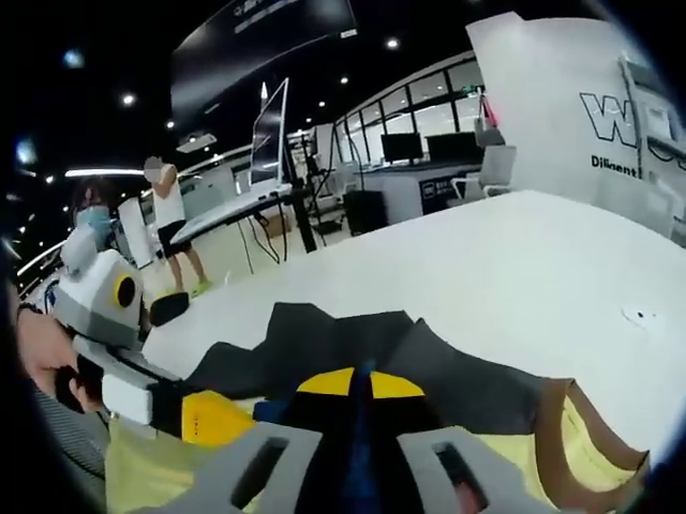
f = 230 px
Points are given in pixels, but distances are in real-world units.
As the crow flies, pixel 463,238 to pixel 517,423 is 32.1 centimeters.
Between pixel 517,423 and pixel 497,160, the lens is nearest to pixel 517,423.
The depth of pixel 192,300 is 34.3 centimeters.
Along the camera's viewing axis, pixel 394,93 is 333.7 centimeters out.
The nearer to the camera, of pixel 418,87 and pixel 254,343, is pixel 254,343.
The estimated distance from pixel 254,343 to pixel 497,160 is 208.2 centimeters.
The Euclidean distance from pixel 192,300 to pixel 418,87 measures 427.5 centimeters.
